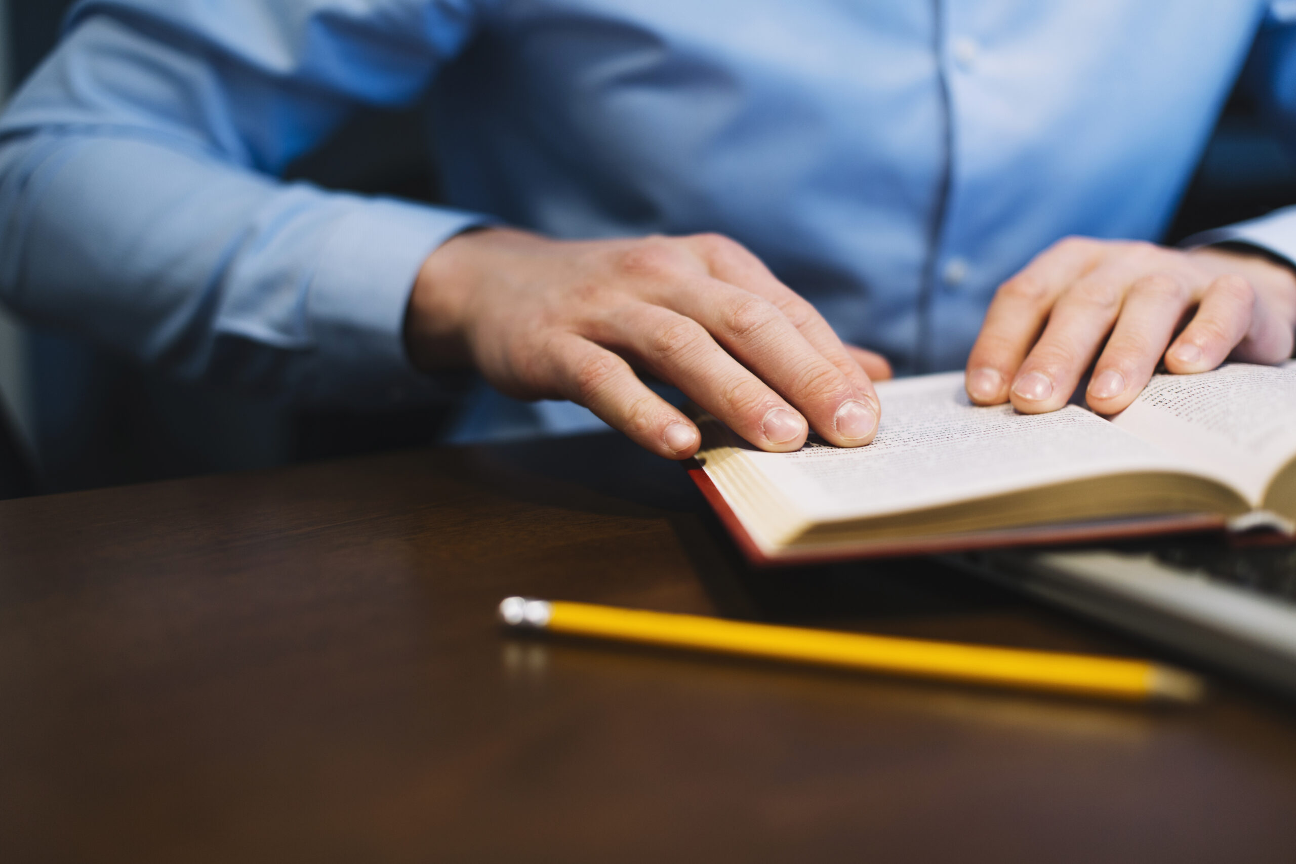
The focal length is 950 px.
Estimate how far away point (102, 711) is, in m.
0.237
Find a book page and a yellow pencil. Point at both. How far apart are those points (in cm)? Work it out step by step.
Book page: at (952, 454), depth ≈ 30.1 cm
Yellow pencil: at (867, 649), depth ≈ 23.8 cm
Offset across the image ≈ 6.3 cm
Depth offset = 30.1 - 23.8 = 6.3 cm
Straight-line distance = sqrt(offset across the image^2 + depth offset^2) = sqrt(6.3^2 + 6.3^2) = 8.9 cm
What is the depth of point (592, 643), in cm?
25.6
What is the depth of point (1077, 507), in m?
0.264
